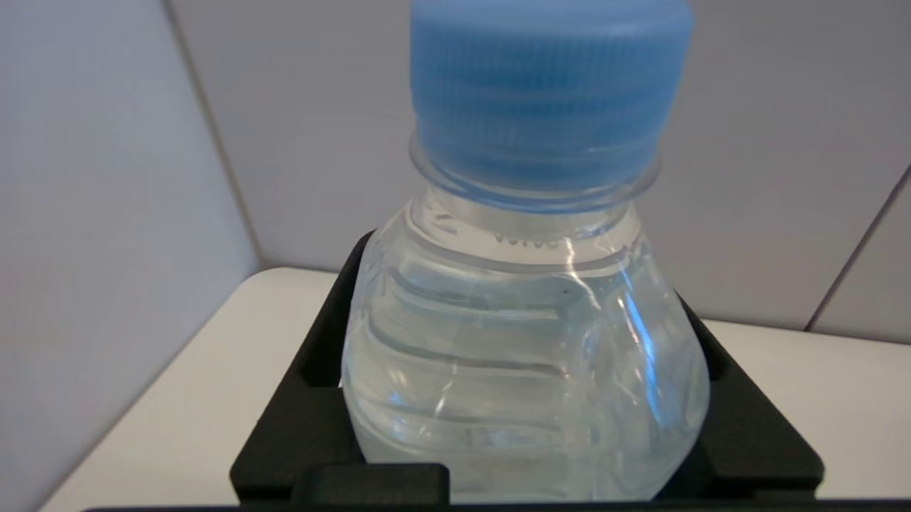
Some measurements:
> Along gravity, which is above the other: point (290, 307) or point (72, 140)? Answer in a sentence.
Point (72, 140) is higher.
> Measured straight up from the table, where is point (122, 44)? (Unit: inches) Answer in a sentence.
It's 7.0 inches up.
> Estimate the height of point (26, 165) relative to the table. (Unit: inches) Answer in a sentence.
Its height is 5.7 inches.
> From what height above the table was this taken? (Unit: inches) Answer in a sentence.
It's 9.1 inches up.
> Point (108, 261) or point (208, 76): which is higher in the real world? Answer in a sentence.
Point (208, 76) is higher.
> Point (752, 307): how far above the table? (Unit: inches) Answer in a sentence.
Its height is 0.7 inches.
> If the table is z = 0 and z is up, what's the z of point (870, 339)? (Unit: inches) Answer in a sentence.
It's 0.0 inches up.
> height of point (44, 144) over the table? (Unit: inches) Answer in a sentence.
Its height is 5.9 inches.
